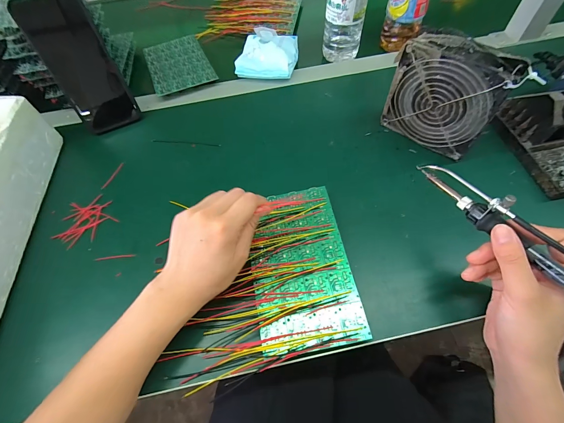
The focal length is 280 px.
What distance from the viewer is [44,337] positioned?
0.293 meters

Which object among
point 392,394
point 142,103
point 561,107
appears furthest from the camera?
point 142,103

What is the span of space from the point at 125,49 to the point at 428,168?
55.7 cm

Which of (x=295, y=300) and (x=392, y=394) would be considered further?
(x=392, y=394)

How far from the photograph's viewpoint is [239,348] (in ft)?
0.877

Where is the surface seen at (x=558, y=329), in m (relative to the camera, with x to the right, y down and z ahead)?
(0.216, 0.092, 0.222)

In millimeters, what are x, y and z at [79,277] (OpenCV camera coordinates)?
(-229, 74, 321)

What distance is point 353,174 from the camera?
36.7cm

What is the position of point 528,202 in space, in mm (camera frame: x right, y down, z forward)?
(302, -11, 348)

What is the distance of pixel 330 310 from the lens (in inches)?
10.97

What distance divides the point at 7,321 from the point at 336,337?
349 mm

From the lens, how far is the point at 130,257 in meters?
0.327

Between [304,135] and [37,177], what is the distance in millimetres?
358

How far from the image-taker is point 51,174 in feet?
1.305

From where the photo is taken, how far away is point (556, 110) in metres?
0.329

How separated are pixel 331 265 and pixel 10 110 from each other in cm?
42.8

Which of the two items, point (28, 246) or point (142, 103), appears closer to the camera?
point (28, 246)

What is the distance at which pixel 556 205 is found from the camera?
0.340 meters

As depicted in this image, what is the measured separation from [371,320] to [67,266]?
0.342 meters

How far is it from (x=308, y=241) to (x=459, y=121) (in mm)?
227

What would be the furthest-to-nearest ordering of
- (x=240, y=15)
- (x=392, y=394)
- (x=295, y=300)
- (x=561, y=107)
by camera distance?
(x=240, y=15) → (x=392, y=394) → (x=561, y=107) → (x=295, y=300)

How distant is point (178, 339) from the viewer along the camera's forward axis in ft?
0.937

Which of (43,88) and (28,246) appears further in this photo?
(43,88)
